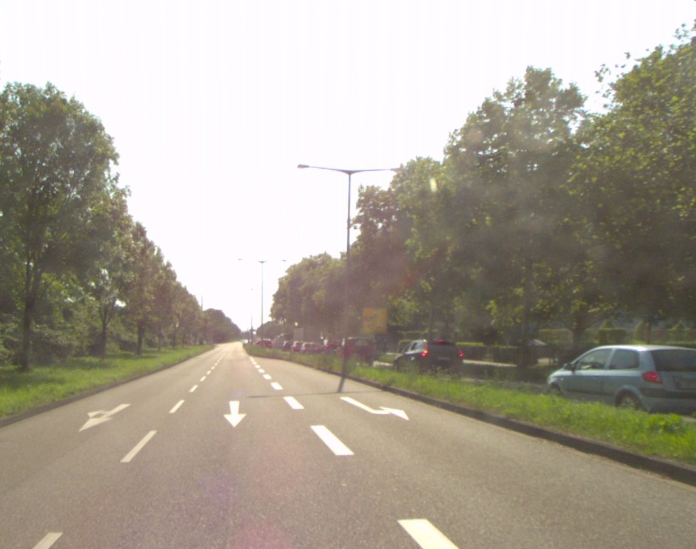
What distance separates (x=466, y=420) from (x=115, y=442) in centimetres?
659

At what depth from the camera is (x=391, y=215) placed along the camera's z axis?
147 feet

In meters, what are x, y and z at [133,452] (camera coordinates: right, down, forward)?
(-3.32, 2.72, 8.51)

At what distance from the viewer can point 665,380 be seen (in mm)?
10998

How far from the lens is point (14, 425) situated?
11059mm

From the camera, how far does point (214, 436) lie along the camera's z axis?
10277 mm

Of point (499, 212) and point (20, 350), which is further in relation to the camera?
point (499, 212)

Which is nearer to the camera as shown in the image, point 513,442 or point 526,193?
point 513,442

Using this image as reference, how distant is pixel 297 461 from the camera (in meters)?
8.14

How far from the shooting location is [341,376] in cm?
2517

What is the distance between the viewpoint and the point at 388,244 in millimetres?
43304

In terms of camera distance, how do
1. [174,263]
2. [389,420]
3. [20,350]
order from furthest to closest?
1. [174,263]
2. [20,350]
3. [389,420]

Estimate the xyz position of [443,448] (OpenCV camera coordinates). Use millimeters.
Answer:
(1380, 2637, 9127)

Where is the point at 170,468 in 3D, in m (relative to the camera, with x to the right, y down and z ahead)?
(-2.43, 2.61, 7.56)

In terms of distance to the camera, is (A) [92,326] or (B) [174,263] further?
(B) [174,263]

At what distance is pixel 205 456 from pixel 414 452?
3083mm

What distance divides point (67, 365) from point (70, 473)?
2338cm

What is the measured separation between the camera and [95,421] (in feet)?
39.5

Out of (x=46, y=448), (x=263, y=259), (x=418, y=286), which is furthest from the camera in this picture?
(x=263, y=259)

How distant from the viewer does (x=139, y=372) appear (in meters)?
28.2

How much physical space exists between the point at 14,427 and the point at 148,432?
9.92ft

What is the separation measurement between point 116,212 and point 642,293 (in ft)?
83.0

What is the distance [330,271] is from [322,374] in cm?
4232
